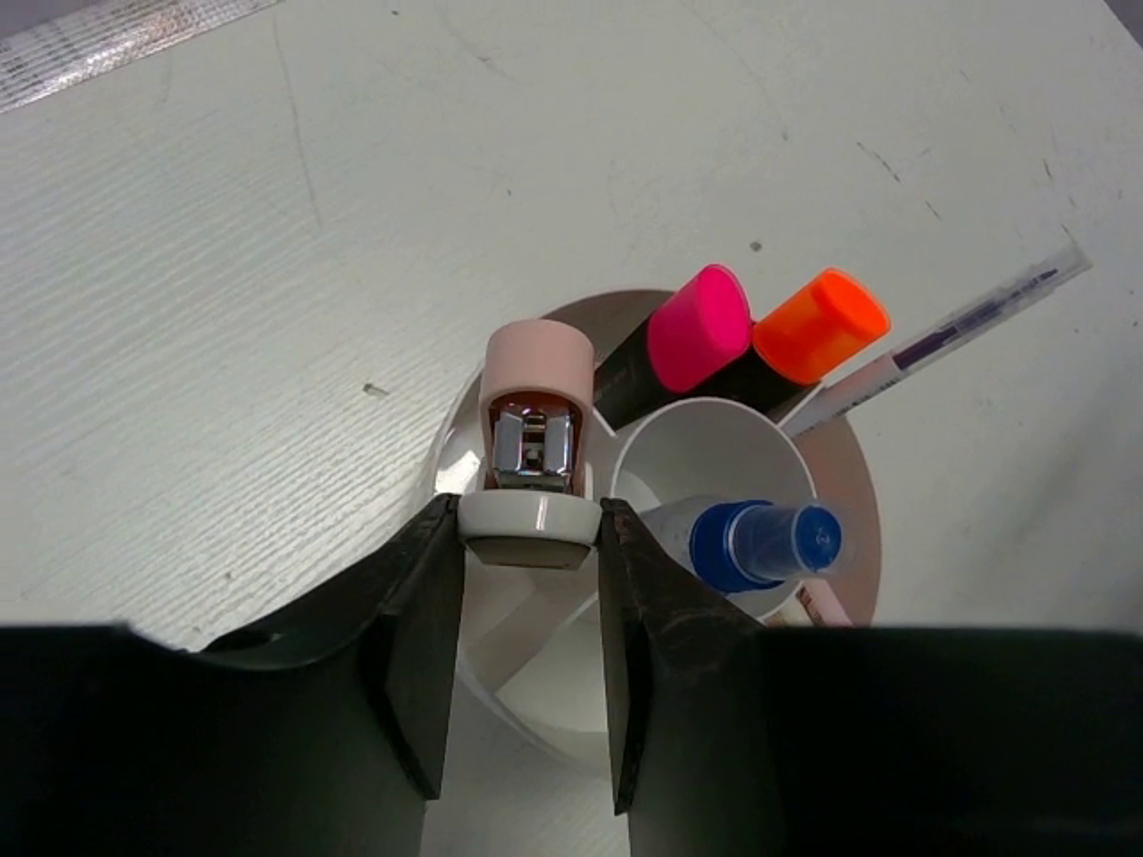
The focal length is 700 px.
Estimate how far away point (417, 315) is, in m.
0.298
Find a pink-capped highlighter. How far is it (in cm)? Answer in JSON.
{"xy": [697, 334], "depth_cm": 18.5}
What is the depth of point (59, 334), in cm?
25.7
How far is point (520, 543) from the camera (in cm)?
12.9
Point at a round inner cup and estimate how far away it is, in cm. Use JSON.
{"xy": [708, 447], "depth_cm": 20.0}
